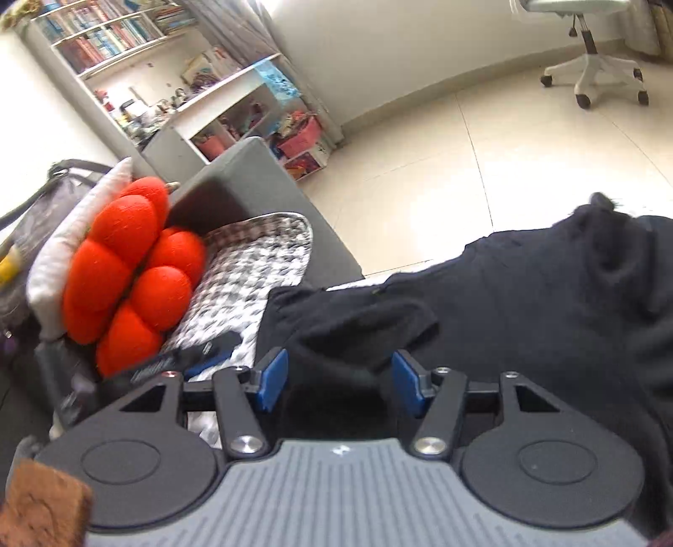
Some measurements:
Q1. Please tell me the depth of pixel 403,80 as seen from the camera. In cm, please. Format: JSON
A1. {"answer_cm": 162.1}

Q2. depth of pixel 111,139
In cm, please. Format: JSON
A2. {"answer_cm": 100.0}

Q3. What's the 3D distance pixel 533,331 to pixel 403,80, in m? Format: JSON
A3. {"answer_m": 1.946}

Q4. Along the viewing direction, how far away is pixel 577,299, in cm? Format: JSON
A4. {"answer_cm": 15.2}

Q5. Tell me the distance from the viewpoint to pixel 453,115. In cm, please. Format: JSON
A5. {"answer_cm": 137.5}

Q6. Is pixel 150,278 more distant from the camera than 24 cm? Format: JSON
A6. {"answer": true}

